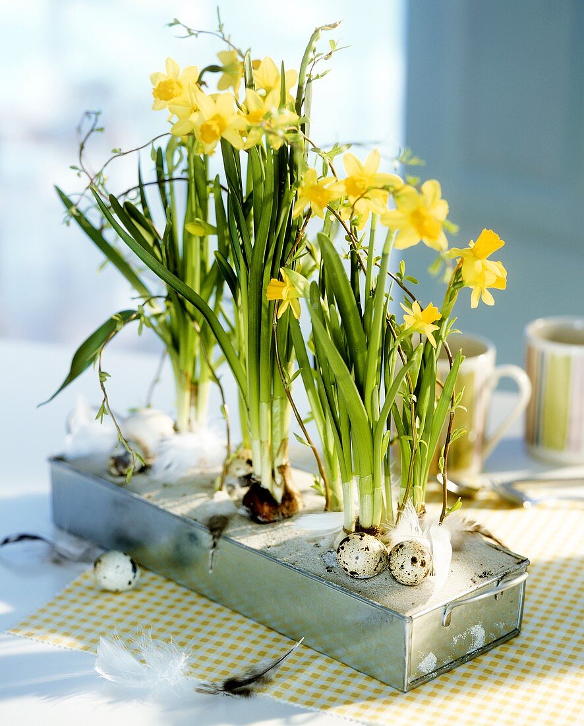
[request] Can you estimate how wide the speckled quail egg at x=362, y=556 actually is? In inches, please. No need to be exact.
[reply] About 1 inch
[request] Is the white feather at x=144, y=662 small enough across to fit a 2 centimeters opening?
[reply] No
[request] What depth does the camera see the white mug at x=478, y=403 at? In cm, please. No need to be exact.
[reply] About 100 centimeters
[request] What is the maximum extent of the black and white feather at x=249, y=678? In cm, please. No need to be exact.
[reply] About 6 centimeters
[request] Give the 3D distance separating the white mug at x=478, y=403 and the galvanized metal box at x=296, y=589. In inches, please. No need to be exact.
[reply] About 11 inches
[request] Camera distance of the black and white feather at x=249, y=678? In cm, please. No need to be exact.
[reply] About 76 centimeters
